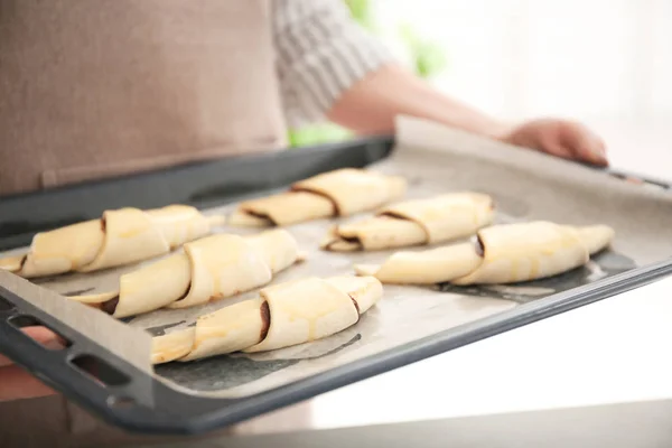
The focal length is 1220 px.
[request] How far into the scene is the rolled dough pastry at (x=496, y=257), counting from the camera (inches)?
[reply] About 24.0 in.
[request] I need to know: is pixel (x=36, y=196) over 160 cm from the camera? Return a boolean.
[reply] false
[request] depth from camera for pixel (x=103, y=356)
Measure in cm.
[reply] The depth is 49.3 cm.
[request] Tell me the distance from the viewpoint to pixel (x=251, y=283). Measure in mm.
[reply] It's about 612 mm away.
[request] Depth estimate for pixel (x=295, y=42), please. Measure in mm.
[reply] Looks like 824 mm.
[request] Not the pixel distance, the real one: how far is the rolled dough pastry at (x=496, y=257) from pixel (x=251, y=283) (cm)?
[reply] Close to 12.4 cm.
